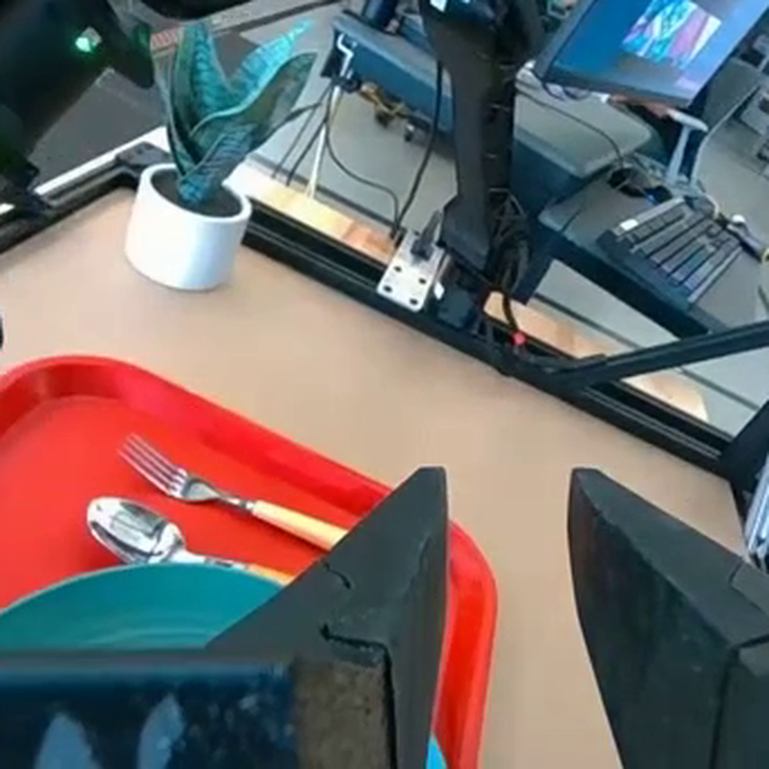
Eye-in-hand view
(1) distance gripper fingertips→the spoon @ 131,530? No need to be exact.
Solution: 0.41 m
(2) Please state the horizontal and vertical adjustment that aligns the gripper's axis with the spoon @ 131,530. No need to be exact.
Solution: 0.21 m left, 0.19 m down
